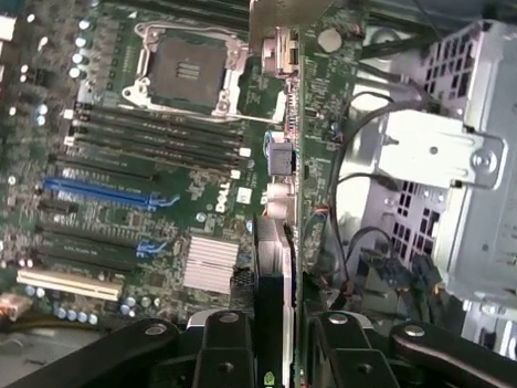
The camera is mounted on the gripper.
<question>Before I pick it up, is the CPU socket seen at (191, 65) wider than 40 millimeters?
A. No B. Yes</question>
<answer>B</answer>
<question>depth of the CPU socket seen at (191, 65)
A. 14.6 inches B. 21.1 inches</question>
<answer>A</answer>
